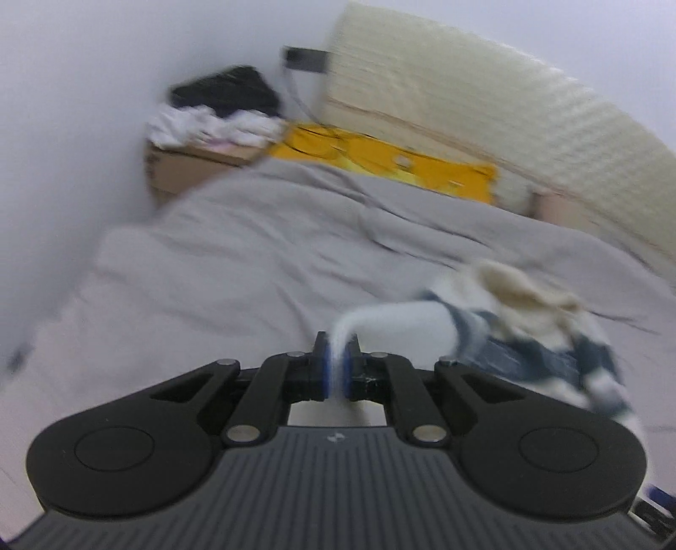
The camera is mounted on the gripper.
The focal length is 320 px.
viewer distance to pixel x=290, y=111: 1.140 metres
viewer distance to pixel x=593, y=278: 0.643 metres
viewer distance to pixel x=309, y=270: 0.510 metres
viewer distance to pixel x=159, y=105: 0.911 metres
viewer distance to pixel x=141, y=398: 0.064 metres
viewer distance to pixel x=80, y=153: 0.688 metres
